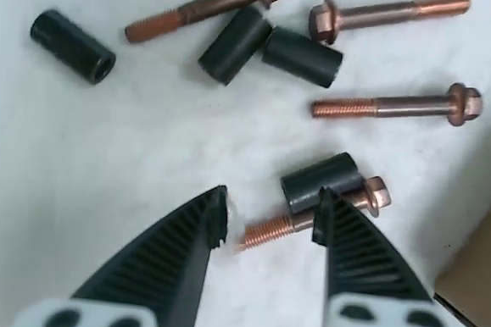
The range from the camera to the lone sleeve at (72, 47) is 16.4 centimetres.
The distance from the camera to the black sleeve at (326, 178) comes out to 16.8 centimetres.
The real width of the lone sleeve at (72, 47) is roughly 1.6 centimetres.
